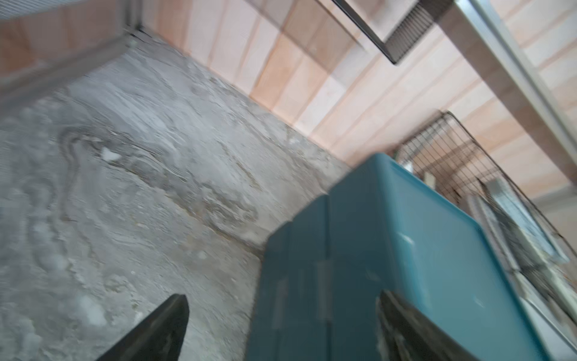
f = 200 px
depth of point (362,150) Around 60.9 cm.
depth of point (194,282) Around 25.2 cm.
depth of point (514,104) Around 47.4 cm.
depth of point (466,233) Around 21.4 cm.
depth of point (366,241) Around 15.4 cm.
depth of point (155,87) Around 37.2 cm.
